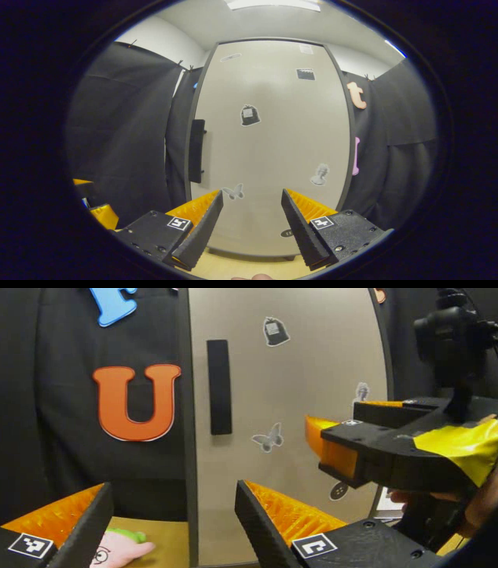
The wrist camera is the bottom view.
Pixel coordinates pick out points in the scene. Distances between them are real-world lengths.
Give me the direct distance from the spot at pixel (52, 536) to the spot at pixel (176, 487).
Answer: 74 centimetres.
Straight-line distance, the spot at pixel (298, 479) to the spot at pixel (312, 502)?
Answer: 6 centimetres.
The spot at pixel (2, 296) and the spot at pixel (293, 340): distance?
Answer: 87 centimetres.
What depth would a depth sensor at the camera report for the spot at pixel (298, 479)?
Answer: 40 centimetres.
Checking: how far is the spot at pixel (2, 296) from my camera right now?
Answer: 38 centimetres.
